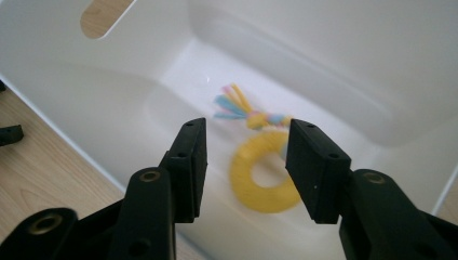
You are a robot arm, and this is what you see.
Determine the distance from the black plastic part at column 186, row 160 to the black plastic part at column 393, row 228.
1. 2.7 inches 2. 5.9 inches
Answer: 1
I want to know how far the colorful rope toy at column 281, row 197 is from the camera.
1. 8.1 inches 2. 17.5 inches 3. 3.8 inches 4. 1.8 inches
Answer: 1
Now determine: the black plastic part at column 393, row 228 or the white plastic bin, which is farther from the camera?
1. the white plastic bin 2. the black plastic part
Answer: 1
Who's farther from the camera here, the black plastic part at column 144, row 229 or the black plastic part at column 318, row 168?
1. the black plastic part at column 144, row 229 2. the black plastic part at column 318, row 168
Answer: 2
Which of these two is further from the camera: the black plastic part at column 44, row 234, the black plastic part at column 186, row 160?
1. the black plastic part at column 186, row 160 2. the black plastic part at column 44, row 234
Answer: 1
